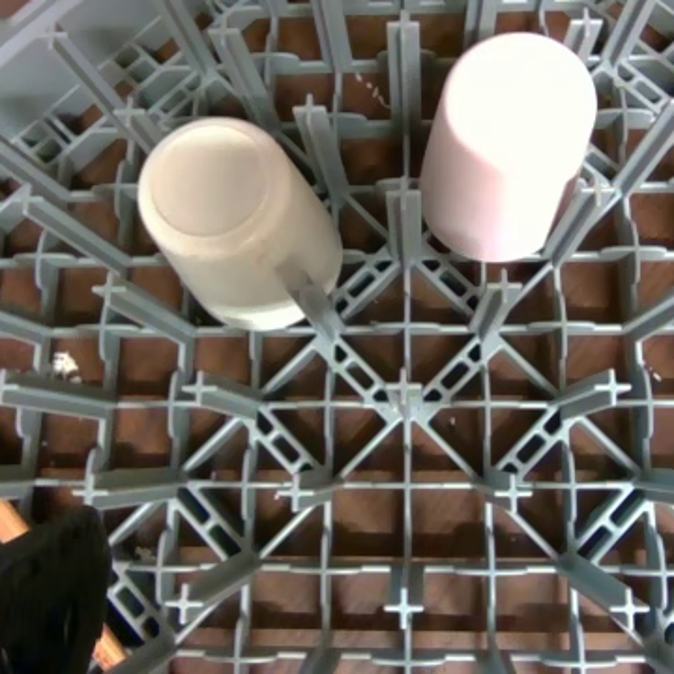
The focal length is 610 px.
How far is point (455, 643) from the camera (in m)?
0.282
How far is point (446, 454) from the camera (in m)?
0.297
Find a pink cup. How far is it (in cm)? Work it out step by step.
Pixel: (512, 124)
Edges: (433, 125), (578, 168)
Size in the image = sqrt((578 - 433)^2 + (168 - 125)^2) = 151 px
Physical size: about 5.9 cm
Distance from the camera = focal length * physical size / size in the image = 610 * 5.9 / 151 = 23.8 cm
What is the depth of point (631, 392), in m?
0.294
